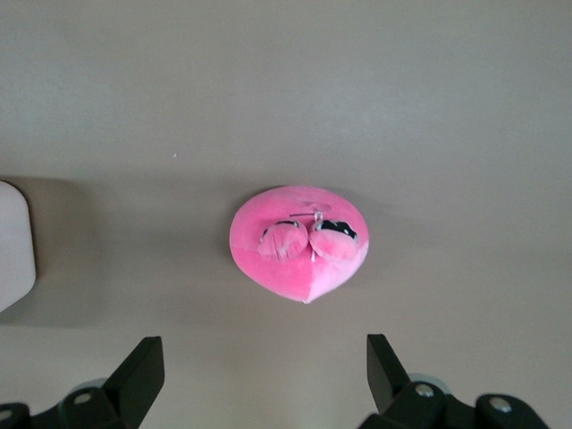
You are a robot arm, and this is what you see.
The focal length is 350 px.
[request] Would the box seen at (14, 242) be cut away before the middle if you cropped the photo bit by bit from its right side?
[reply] no
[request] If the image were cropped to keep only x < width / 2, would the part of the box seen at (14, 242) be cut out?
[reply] no
